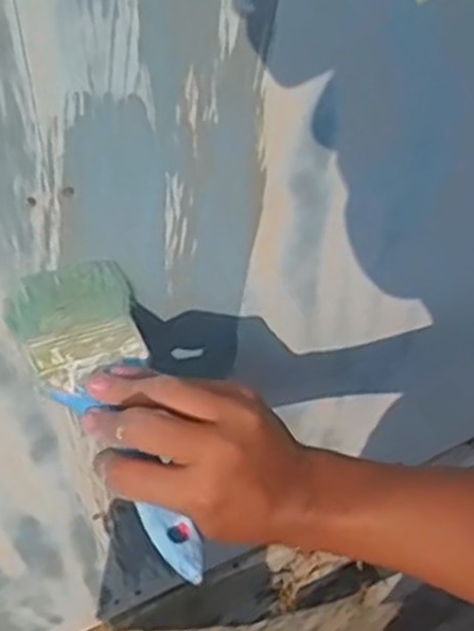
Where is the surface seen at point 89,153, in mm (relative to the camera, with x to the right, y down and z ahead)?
(-79, -88, 452)

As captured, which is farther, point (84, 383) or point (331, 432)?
point (331, 432)

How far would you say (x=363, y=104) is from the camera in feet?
1.72

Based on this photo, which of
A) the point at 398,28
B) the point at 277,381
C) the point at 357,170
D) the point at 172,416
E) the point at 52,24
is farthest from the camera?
the point at 277,381

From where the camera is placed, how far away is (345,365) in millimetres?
704

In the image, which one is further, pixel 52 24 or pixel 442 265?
pixel 442 265

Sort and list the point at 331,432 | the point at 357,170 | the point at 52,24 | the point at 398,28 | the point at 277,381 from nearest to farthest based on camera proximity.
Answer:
1. the point at 52,24
2. the point at 398,28
3. the point at 357,170
4. the point at 277,381
5. the point at 331,432

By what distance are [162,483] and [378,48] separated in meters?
0.29

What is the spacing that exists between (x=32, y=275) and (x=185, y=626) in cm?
50.3

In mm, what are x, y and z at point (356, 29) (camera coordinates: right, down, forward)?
(71, -169, 481)

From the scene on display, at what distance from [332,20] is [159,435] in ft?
0.83

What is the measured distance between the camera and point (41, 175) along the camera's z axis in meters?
0.45

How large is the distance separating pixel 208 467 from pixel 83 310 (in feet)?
0.42

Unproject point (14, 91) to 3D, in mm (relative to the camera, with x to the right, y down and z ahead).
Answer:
(-108, -109, 410)

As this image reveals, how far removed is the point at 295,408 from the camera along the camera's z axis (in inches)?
28.35

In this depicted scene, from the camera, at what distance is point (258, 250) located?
565 mm

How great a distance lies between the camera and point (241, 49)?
457 millimetres

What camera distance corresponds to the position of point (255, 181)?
1.716ft

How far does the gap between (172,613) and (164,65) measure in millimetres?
578

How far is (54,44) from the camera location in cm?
40.4

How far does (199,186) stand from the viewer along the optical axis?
50.4 cm

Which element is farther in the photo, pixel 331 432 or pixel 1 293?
pixel 331 432

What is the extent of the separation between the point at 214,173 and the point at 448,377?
1.434ft
